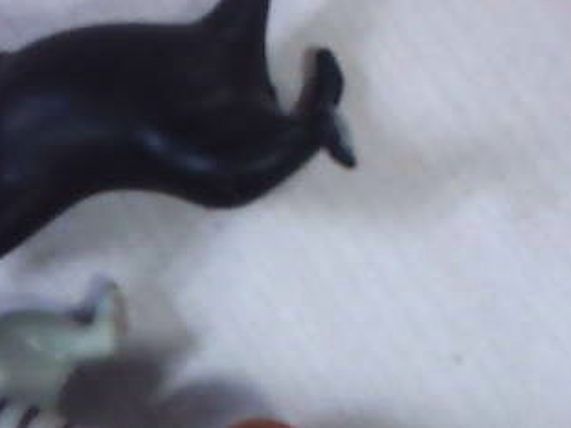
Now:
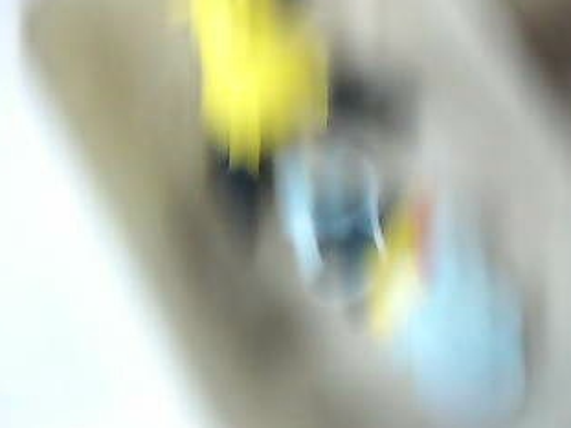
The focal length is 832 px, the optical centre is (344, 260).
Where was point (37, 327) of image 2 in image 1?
out of view
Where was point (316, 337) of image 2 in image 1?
out of view
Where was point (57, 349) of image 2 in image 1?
out of view
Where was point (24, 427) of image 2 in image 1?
out of view
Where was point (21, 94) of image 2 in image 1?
out of view
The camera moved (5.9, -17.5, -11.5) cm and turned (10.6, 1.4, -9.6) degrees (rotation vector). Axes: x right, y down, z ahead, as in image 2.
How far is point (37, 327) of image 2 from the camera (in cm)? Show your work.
Match in image 1: out of view, so can't triangulate
Depth ≈ 24.8 cm
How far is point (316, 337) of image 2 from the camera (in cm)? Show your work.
Match in image 1: out of view, so can't triangulate
Depth ≈ 23.5 cm
